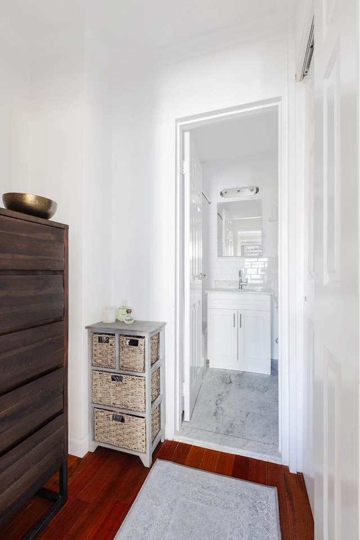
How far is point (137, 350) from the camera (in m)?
1.577
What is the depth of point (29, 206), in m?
1.160
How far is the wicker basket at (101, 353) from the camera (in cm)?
165.0
